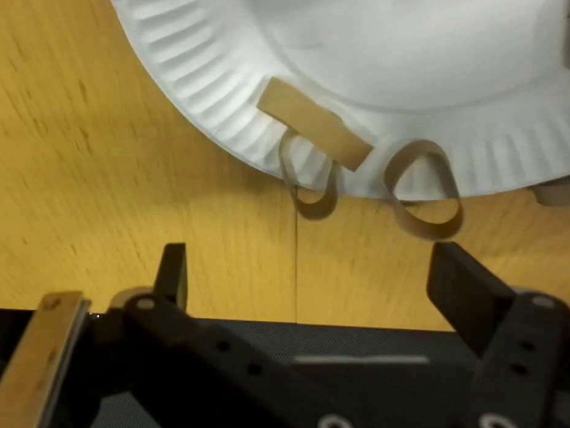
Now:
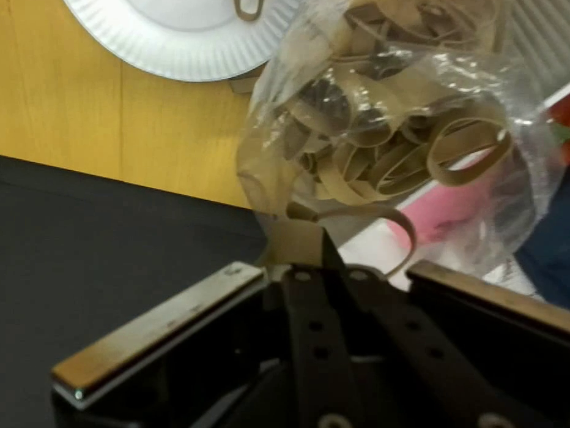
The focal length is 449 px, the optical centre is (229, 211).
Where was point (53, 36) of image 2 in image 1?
[159, 166]
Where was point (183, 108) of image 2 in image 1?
[394, 228]
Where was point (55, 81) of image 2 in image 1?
[171, 222]
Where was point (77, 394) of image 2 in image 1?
on the gripper
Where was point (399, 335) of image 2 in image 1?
on the gripper
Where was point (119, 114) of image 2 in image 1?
[277, 248]
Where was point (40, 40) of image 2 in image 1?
[138, 175]
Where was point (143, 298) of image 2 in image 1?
out of view
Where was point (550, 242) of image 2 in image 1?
out of view
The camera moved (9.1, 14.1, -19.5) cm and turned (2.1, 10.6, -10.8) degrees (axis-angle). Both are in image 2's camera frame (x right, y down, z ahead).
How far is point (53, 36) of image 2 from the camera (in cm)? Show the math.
Match in image 1: (159, 166)
Lens distortion: small
Without the rotation = (159, 166) rotated by (-2.1, -10.6, 10.8) degrees = (80, 160)
Disparity in y = 160 - 36 = 124 px
Pixels from centre = 160 - 211 = -51 px
Depth = (focal length * move down - pixels from centre * move ahead) / disparity = (449 * 14.1 - (-51) * (-19.5)) / 124 = (6330.9 - 994.5) / 124 = 5336.4 / 124 = 43.0 cm
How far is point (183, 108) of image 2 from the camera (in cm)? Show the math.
Match in image 1: (394, 228)
Lens distortion: small
Without the rotation = (394, 228) rotated by (-2.1, -10.6, 10.8) degrees = (298, 265)
Disparity in y = 265 - 108 = 157 px
Pixels from centre = 265 - 211 = 54 px
Depth = (focal length * move down - pixels from centre * move ahead) / disparity = (449 * 14.1 - 54 * (-19.5)) / 157 = (6330.9 - (-1053)) / 157 = 7383.9 / 157 = 47.0 cm
